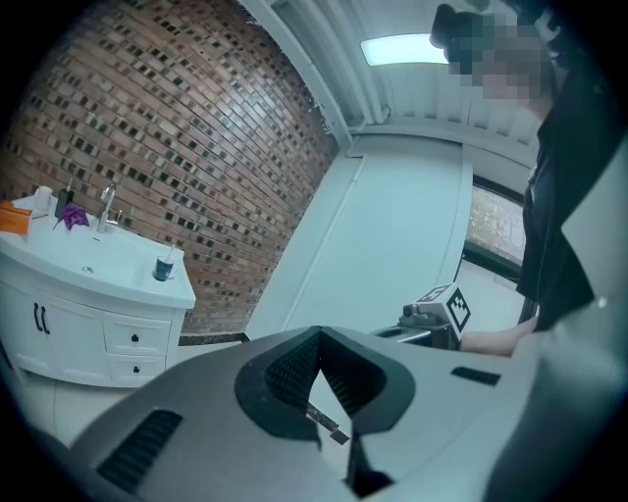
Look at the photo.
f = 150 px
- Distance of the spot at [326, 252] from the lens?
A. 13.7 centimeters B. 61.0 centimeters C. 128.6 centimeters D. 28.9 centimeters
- C. 128.6 centimeters
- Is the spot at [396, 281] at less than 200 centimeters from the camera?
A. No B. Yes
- B. Yes
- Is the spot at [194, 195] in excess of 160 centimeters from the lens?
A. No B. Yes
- A. No
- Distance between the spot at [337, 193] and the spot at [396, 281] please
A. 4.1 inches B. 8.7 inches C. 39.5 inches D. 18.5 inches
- C. 39.5 inches
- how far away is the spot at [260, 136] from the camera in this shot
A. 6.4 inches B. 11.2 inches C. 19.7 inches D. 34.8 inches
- D. 34.8 inches
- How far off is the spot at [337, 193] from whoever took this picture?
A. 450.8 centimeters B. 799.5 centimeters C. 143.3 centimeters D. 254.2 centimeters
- C. 143.3 centimeters
